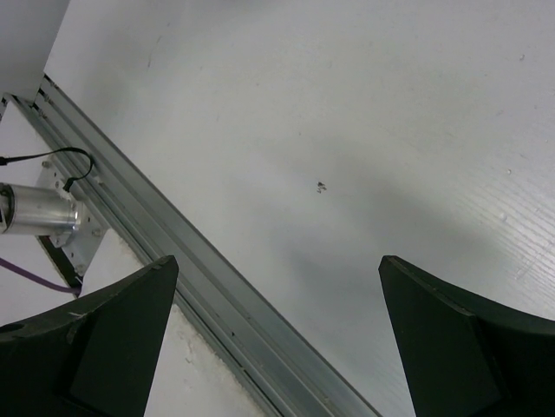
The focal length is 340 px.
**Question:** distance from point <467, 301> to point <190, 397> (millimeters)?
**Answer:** I'd say 336 millimeters.

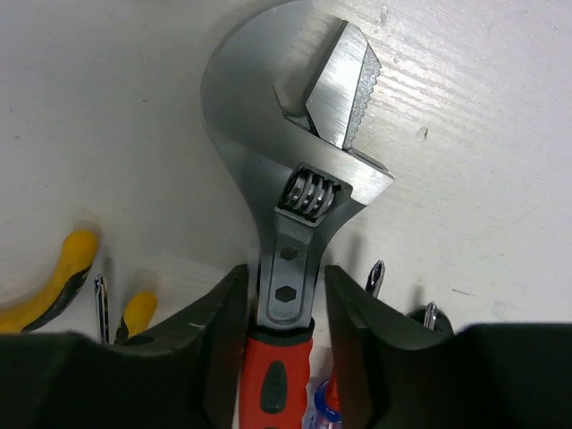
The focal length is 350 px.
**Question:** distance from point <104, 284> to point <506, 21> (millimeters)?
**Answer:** I'd say 172 millimeters.

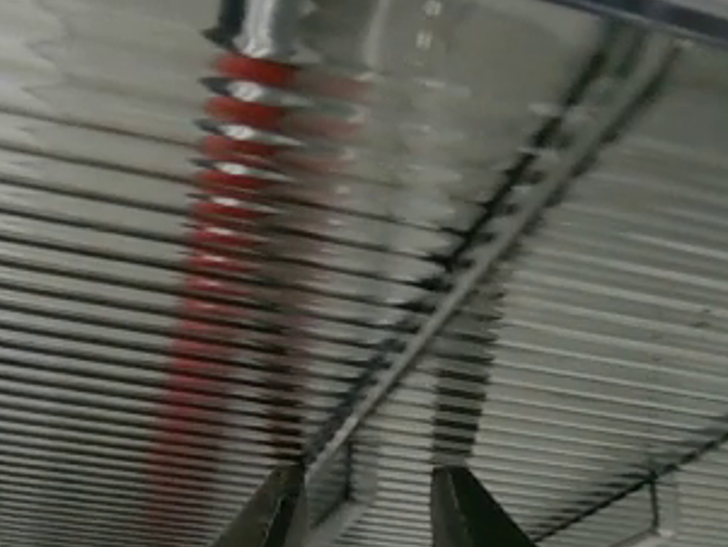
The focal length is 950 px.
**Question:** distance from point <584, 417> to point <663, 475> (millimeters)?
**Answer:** I'd say 29 millimeters.

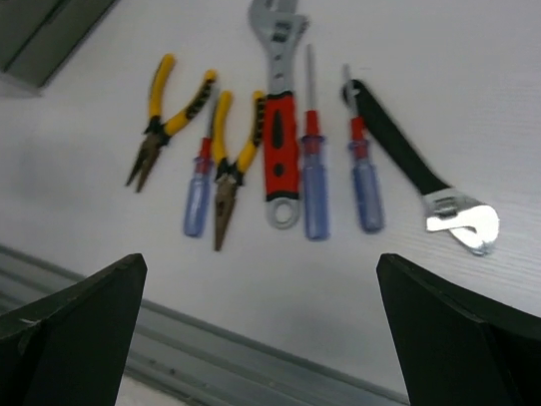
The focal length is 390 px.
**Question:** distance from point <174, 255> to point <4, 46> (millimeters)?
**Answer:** I'd say 331 millimeters.

